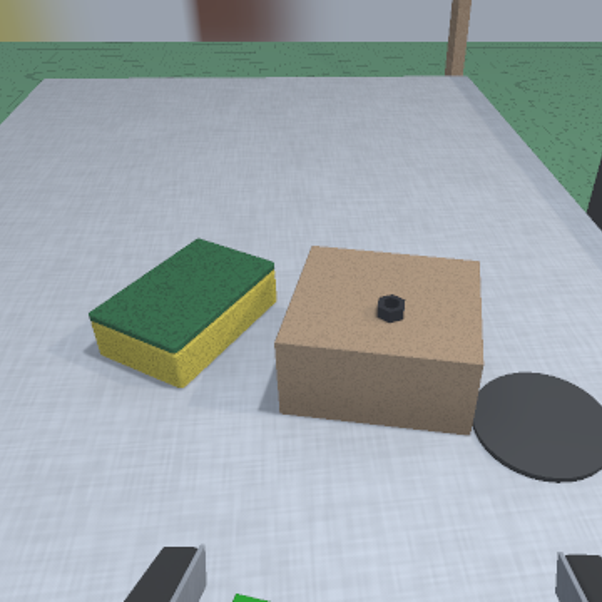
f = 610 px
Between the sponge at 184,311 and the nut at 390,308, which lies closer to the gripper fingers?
The nut.
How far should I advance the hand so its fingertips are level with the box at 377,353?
23 cm.
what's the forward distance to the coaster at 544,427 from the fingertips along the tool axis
26 cm.
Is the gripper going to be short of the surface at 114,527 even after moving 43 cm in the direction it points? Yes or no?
No.
